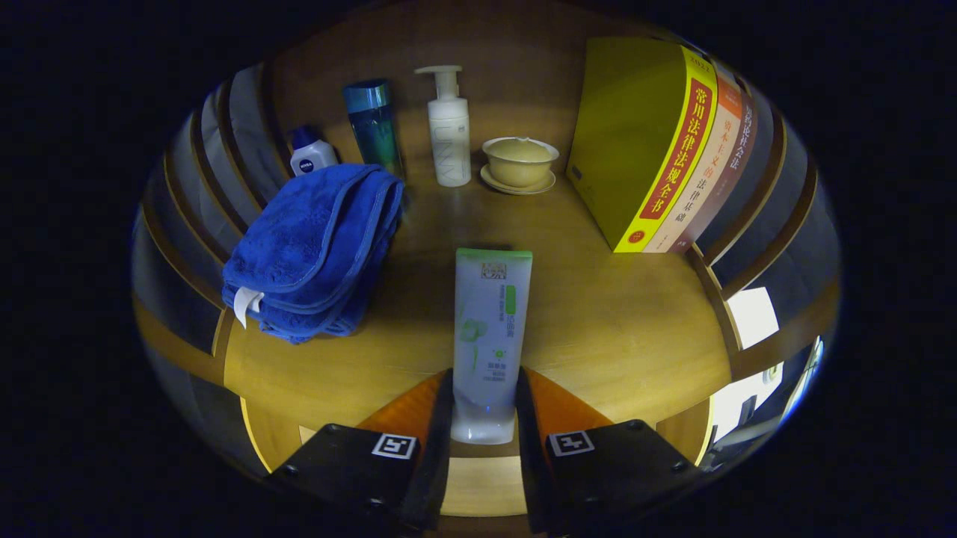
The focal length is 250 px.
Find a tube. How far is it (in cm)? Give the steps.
Pixel: (490, 336)
Edge pixels: (455, 345), (521, 349)
Span in pixels = √((521 - 455)² + (349 - 345)²) = 66 px
Real span ≈ 3.4 cm
Distance from the camera = focal length × real span / span in pixels = 250 × 3.4 / 66 = 12.9 cm
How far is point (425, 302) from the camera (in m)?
0.185
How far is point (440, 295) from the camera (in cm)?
19.0
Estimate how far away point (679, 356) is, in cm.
15.4
